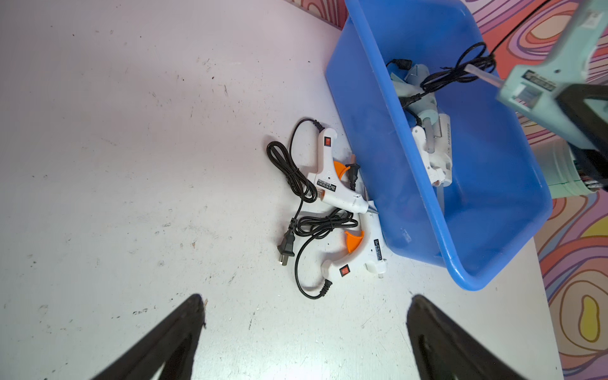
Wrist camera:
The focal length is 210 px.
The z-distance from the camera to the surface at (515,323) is 0.45 m.
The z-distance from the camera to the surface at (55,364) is 0.18 m.
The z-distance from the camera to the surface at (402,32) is 0.39 m.
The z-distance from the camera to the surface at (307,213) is 0.31 m.
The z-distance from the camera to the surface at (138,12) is 0.28 m.
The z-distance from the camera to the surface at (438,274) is 0.39 m.
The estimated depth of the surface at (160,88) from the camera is 0.27 m.
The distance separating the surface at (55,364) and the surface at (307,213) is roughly 0.27 m.
